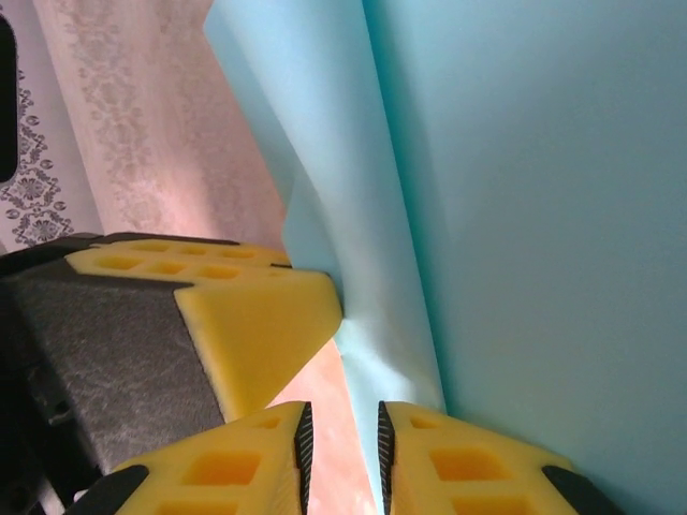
Along the gripper frame's vertical axis, how far is the paper at (515, 215) from where the gripper points?
You need 5.0 cm up.
Q: lateral offset of the paper at (515, 215) from the end effector's fingertips.
About 2.6 cm to the right.
Tell me how far into the scene the paper at (515, 215) sits, measured from the camera.
It's about 6.6 cm away.
